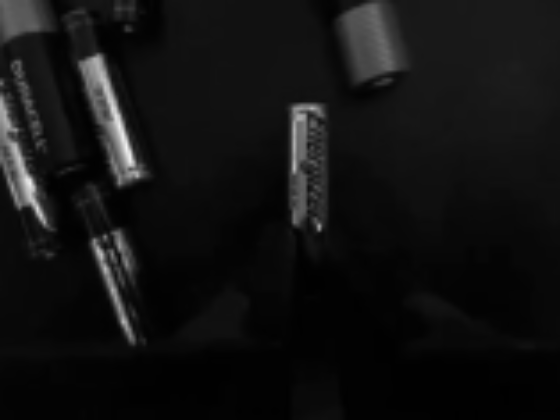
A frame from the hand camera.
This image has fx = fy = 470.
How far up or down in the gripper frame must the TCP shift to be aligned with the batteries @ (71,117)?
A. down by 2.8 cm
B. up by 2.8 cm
B. up by 2.8 cm
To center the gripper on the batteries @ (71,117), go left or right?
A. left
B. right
A. left
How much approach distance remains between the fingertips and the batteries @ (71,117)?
0.9 cm.
